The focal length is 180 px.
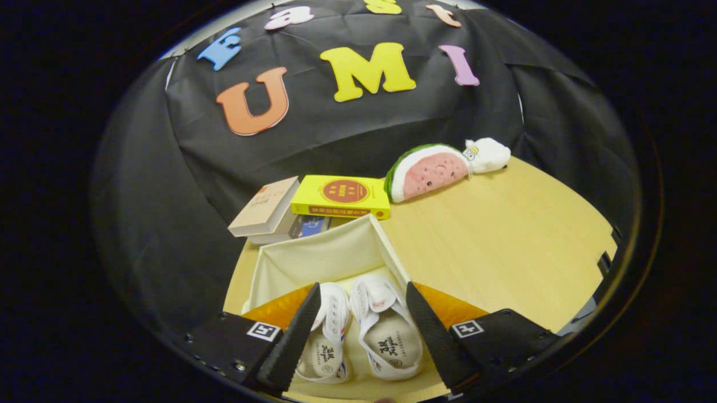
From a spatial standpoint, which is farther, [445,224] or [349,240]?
[445,224]

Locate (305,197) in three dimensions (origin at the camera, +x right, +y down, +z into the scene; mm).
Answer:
(-144, -14, 488)

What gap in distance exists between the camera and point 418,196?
555mm

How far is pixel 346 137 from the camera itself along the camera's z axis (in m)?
0.693

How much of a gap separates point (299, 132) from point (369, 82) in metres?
0.365

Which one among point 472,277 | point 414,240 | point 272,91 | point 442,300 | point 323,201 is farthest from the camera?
point 272,91

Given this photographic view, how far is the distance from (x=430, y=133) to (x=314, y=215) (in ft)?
2.082

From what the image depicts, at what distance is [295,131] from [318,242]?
57.1cm

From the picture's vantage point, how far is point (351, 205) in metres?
0.472

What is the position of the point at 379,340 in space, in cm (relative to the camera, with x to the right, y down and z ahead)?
(3.0, 24.8, 20.2)

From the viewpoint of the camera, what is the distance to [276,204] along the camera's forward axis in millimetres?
475

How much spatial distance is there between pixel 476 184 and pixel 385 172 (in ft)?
1.279

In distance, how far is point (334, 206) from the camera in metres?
0.467

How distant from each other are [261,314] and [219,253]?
0.885 metres

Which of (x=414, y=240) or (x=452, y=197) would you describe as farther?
(x=452, y=197)

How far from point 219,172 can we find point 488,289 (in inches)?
40.09

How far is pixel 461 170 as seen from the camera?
51.8 centimetres

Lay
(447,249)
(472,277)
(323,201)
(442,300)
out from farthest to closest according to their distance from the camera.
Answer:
(323,201)
(447,249)
(472,277)
(442,300)

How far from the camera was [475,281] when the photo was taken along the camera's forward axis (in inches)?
9.98

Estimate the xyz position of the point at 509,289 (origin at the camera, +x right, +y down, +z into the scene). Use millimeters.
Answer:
(262, 178, 199)

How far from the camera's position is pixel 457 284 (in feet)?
0.868

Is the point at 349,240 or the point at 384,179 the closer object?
the point at 349,240

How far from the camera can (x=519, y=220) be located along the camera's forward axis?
330mm
